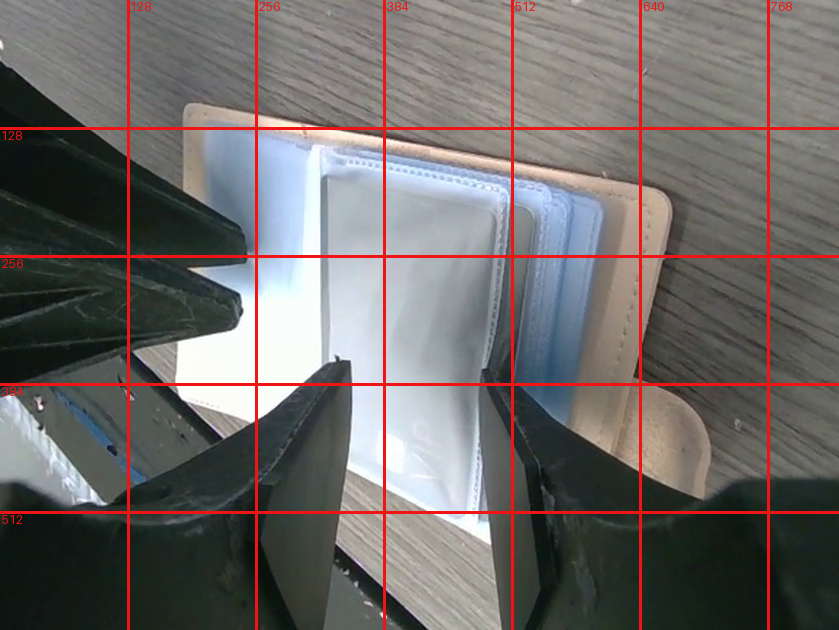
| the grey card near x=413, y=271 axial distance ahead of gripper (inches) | 1.1 |
